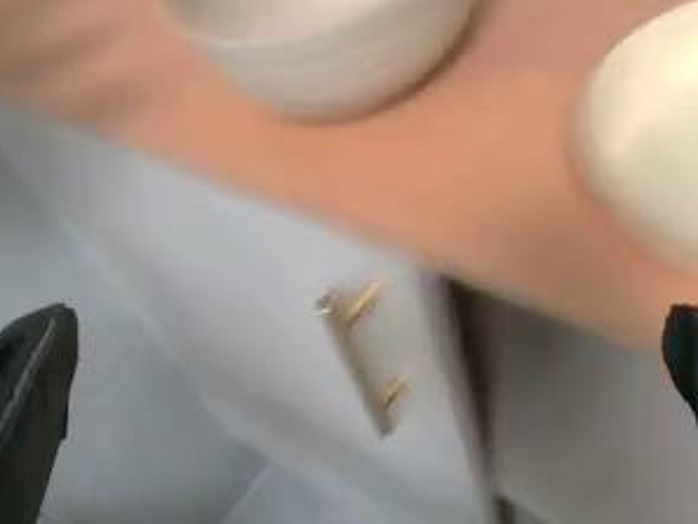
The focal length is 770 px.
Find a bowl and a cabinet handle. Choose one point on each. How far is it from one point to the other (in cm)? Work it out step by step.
Bowl: at (334, 48), depth ≈ 30.7 cm
Cabinet handle: at (339, 308), depth ≈ 40.6 cm
Difference in the image plane ≈ 10.0 cm
Depth difference = 40.6 - 30.7 = 9.9 cm
Total distance = √(difference in the image plane² + depth difference²) = √(10.0² + 9.9²) = 14.1 cm
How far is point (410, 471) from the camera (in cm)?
64.1
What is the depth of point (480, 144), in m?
0.342
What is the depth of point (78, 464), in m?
0.871
